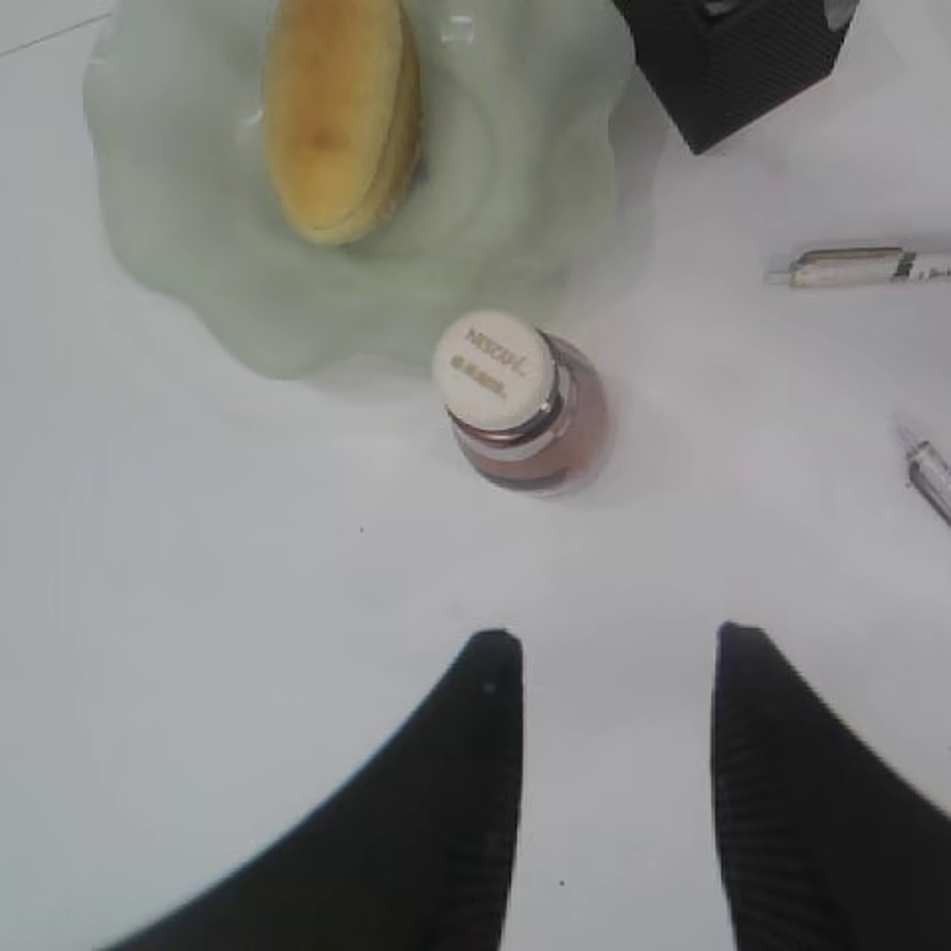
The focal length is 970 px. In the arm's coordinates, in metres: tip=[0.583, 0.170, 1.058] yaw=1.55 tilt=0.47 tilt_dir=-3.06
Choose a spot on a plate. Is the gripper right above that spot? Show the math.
Plate: at (201, 256)
Going straight down, the gripper lands at: (641, 587)
Offset right in the image ≈ -0.180 m
Offset up in the image ≈ 0.133 m
Image right, in the arm's axes = (cos(yaw), sin(yaw)) = (cos(1.55), sin(1.55)) = (0.021, 1.000)
Image up, in the arm's axes = (-sin(yaw), cos(yaw)) = (-1.000, 0.021)
Move = offset right × image right + offset up × image up = -0.180 × (0.021, 1.000) + 0.133 × (-1.000, 0.021) = (-0.137, -0.177) m
Goal = tip + move = (0.583, 0.170) + (-0.137, -0.177) = (0.446, -0.007) m
Distance to move = √((-0.137)² + (-0.177)²) = 0.224 m
Lined up (within 0.02 m)? 0.224 ≥ 0.02, so no
